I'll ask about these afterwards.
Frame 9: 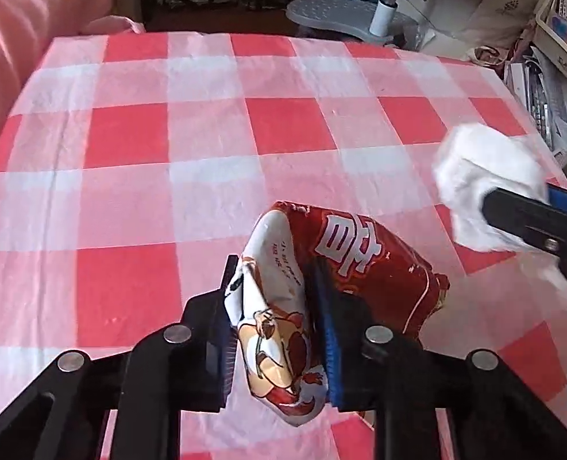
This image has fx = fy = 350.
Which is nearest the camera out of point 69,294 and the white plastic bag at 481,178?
The white plastic bag at 481,178.

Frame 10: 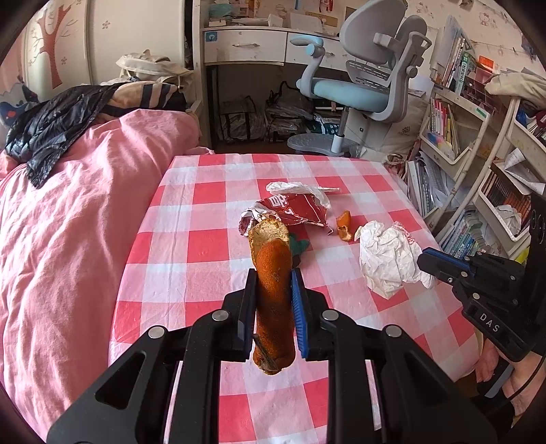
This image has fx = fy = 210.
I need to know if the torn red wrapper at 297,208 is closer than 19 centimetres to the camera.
No.

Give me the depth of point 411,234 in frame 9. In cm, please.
Approx. 21.4 centimetres.

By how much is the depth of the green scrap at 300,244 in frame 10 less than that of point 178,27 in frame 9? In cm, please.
74.4 centimetres.

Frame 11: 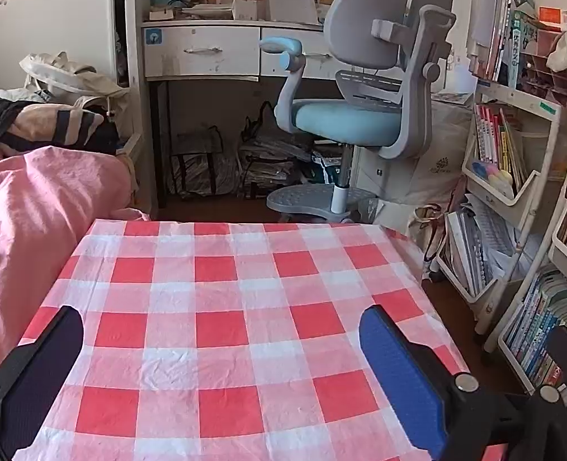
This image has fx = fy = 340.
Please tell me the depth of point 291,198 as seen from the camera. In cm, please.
Approx. 119.9 centimetres.

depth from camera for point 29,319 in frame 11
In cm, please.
Approx. 32.0 centimetres.

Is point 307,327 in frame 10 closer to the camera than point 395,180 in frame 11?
Yes.

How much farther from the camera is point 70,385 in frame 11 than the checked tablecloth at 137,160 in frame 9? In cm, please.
6.3 centimetres.

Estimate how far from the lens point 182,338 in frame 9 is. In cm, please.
Approx. 8.0 centimetres.

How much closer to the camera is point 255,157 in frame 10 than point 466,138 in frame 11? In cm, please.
51.2 centimetres.

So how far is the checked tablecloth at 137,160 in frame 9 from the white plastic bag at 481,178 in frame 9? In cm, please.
Approx. 18.9 centimetres.

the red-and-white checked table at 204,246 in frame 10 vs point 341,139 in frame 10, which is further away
Point 341,139 in frame 10.

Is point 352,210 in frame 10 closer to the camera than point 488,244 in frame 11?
Yes.

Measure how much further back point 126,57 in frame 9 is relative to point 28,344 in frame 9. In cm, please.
Approx. 10.9 centimetres.

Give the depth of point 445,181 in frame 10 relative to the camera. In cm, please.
Approx. 70.8 centimetres.

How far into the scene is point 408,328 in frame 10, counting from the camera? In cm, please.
Approx. 20.0 centimetres.

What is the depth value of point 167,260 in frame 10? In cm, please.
Approx. 25.0 centimetres.

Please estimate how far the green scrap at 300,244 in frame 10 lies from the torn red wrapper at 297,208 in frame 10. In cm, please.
Approx. 7.3 centimetres.

